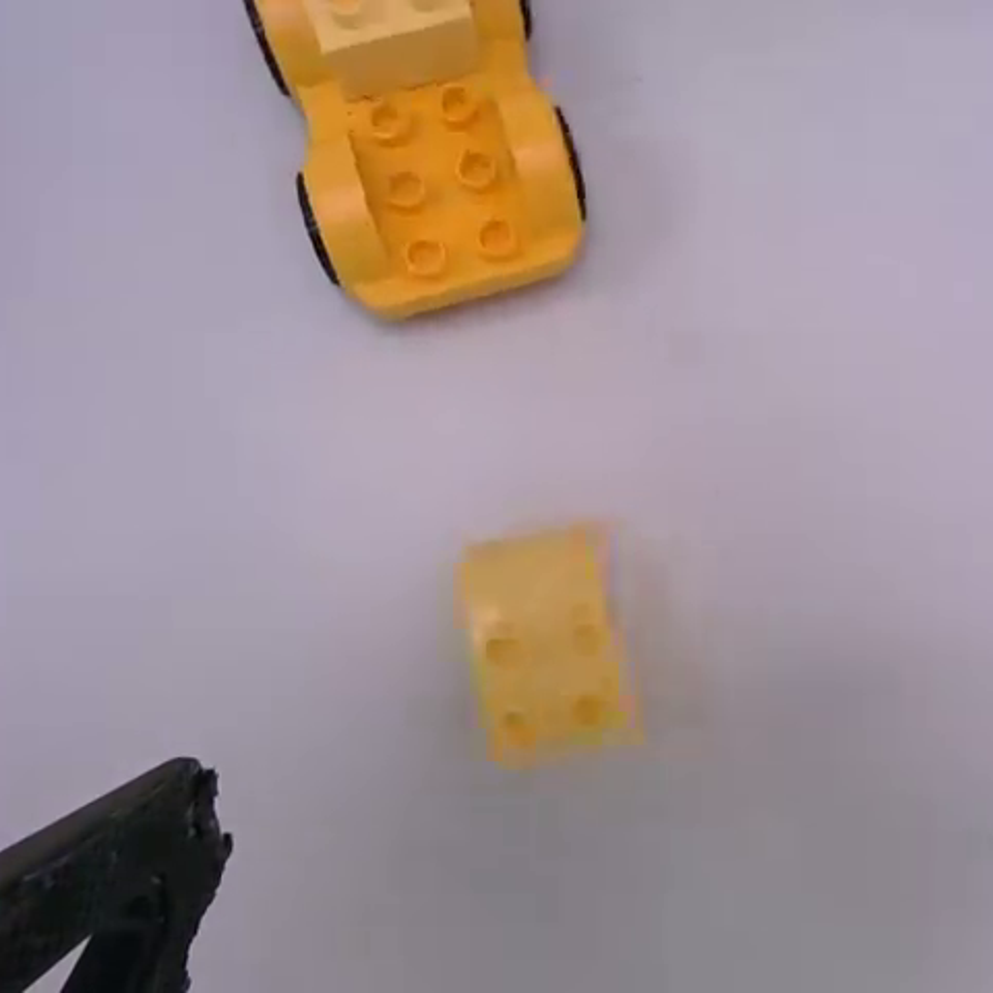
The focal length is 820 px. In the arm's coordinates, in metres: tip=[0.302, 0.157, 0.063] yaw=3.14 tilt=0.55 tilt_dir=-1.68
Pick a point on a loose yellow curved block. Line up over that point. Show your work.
Loose yellow curved block: pixel (545, 644)
Going straight down, the gripper lands at: (587, 706)
Gap right in the image ≈ -0.009 m
Gap up in the image ≈ 0.014 m
Image right, in the arm's axes = (cos(yaw), sin(yaw)) = (cos(3.14), sin(3.14)) = (-1.000, 0.002)
Image up, in the arm's axes = (-sin(yaw), cos(yaw)) = (-0.002, -1.000)
Move = gap right × image right + gap up × image up = -0.009 × (-1.000, 0.002) + 0.014 × (-0.002, -1.000) = (0.009, -0.014) m
Goal = tip + move = (0.302, 0.157) + (0.009, -0.014) = (0.311, 0.143) m
Length of the move = √(0.009² + (-0.014)²) = 0.017 m
Lined up to begin with (within 0.02 m)? 0.017 < 0.02, so yes
